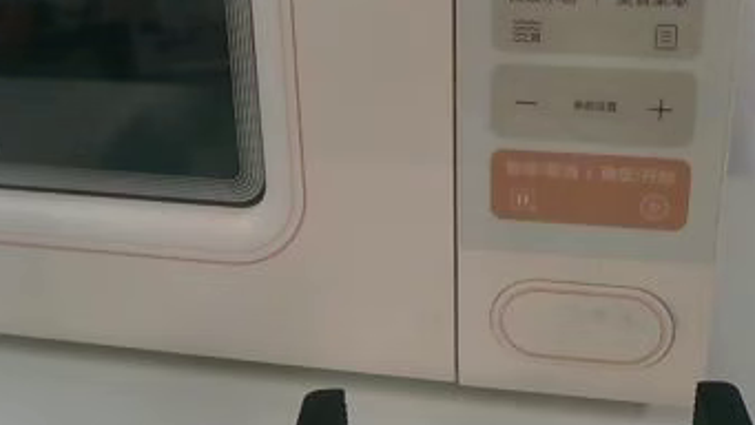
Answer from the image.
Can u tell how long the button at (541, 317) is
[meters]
Around 0.058 meters long.
